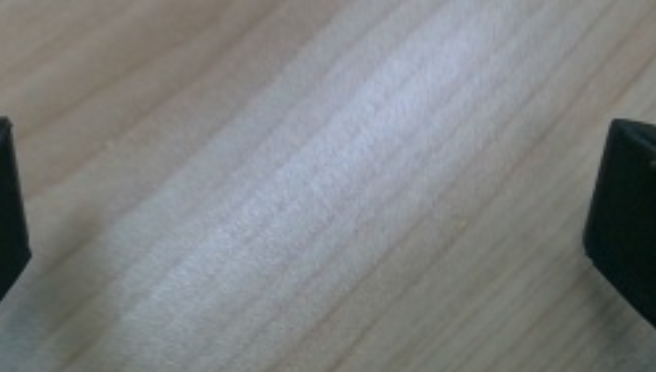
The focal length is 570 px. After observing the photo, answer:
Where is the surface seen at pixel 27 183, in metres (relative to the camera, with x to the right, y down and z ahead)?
(-0.058, 0.000, 0.106)

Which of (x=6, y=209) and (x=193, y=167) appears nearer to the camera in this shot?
(x=6, y=209)

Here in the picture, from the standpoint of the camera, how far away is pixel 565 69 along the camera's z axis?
0.120 meters

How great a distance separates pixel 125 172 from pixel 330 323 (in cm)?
4.8

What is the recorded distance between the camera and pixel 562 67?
0.395ft

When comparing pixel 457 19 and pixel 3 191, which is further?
pixel 457 19

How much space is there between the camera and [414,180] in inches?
4.33

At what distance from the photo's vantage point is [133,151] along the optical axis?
0.109 m

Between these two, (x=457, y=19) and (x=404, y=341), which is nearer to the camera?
(x=404, y=341)

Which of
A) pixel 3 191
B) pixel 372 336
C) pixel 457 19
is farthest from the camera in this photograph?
pixel 457 19

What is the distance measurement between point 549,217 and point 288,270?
0.048m

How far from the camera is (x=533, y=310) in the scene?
10.3 centimetres

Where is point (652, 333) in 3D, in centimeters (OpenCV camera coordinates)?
(5.3, 2.4, 10.3)

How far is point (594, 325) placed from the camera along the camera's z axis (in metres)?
0.102

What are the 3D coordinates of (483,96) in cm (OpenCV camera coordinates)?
(3.1, -1.8, 11.7)

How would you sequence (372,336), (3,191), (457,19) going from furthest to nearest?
(457,19) → (372,336) → (3,191)

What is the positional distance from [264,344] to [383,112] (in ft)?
0.163

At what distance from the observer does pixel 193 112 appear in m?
0.113

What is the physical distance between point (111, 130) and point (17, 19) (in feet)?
0.123

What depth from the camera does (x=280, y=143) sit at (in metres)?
0.111

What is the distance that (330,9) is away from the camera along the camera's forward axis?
0.123m

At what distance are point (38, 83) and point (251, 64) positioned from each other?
45mm

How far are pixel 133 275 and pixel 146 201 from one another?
0.046 feet
